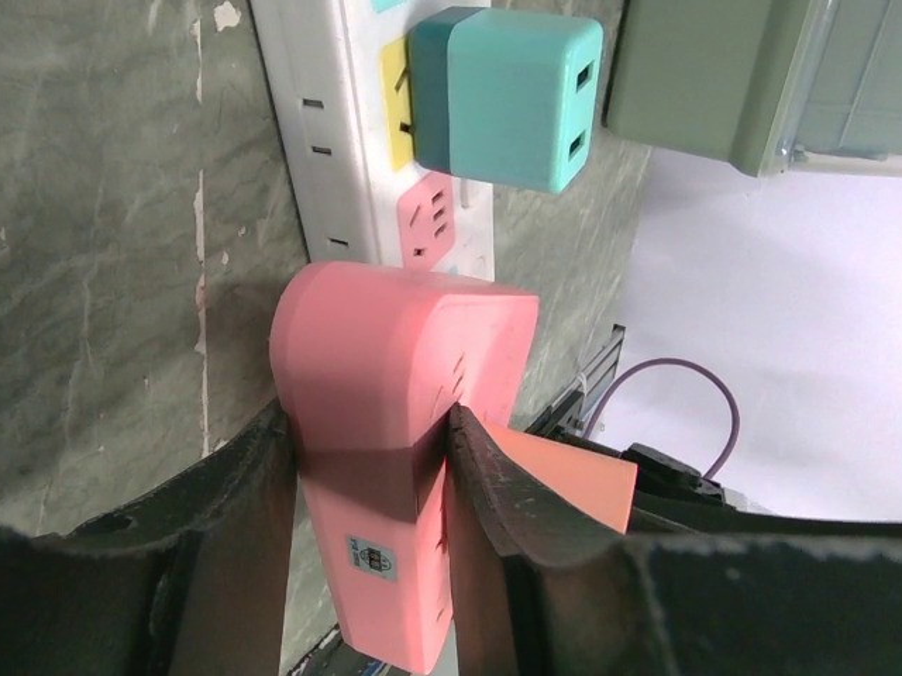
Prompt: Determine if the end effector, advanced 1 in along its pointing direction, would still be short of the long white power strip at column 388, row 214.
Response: Yes

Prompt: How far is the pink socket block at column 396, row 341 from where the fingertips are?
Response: 0.044 m

